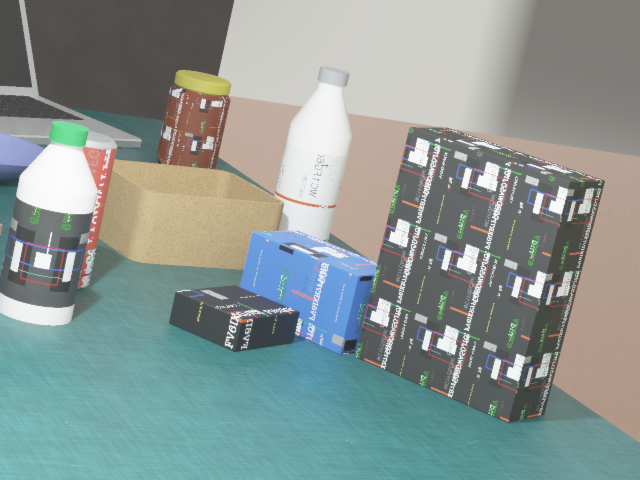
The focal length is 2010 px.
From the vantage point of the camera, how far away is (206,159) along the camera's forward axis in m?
2.346

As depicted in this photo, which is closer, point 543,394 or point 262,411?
point 262,411

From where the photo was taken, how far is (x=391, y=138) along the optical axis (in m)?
7.004

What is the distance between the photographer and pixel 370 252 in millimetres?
5143

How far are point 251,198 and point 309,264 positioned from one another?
27.6 cm

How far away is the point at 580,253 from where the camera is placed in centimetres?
165.2

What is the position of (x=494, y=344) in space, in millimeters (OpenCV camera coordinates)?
(144, 86, 1649)

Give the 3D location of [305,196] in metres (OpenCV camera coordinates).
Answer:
(-0.014, -0.043, 1.988)

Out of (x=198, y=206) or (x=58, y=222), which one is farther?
(x=198, y=206)

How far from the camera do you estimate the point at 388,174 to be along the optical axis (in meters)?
6.300

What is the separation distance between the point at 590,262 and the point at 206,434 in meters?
4.298

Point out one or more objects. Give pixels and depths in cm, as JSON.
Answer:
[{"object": "bin", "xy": [184, 218], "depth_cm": 189.9}, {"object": "box", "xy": [478, 271], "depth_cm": 165.6}]

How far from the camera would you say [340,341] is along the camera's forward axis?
1.730m

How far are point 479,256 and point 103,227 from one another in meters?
0.444

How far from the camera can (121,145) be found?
240.3cm

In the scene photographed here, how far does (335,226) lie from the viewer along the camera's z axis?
5357 mm

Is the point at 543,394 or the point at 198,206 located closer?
the point at 543,394

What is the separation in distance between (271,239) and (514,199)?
250mm
